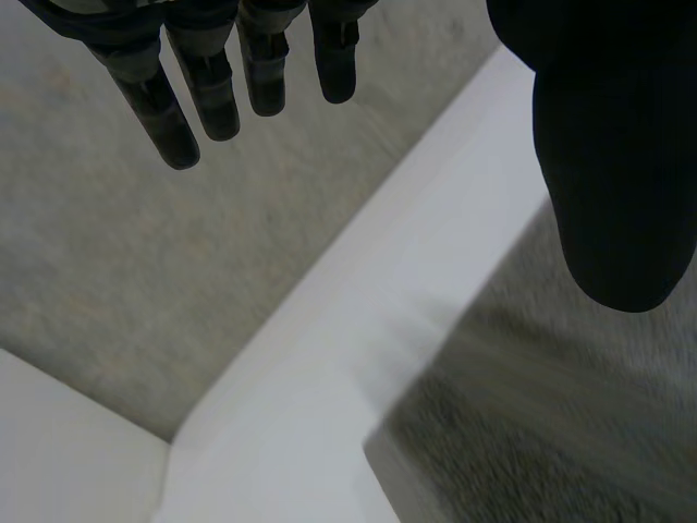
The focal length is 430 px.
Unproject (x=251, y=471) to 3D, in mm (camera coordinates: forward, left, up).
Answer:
(381, 88, -185)

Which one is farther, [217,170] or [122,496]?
[217,170]

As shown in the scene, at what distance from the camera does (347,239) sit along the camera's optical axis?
2.054 ft

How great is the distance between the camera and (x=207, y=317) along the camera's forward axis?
637 millimetres

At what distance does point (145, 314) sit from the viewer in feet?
2.004

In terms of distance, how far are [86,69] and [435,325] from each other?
542 millimetres

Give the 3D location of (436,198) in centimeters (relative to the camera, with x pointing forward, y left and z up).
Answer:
(47.1, -9.5, 7.3)

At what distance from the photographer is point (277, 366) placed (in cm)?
50.1

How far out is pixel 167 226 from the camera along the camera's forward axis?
0.599m

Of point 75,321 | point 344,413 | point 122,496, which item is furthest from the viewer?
point 75,321

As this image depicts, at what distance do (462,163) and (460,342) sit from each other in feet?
0.856

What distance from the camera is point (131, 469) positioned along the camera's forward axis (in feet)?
1.753

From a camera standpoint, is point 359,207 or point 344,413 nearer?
point 344,413

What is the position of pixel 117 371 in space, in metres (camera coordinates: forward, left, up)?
(0.612, 0.335, -0.153)

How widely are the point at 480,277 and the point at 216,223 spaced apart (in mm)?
425

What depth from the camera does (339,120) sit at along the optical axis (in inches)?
25.41

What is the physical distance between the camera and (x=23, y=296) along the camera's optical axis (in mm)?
562

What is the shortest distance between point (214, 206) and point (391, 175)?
0.272 m

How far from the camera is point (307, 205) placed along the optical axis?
0.653 metres

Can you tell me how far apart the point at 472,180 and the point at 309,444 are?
29.0 cm

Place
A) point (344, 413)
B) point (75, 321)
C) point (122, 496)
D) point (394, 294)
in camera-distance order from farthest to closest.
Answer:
point (75, 321) > point (122, 496) > point (394, 294) > point (344, 413)

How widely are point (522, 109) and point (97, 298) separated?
0.589 metres

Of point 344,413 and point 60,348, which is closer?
point 344,413
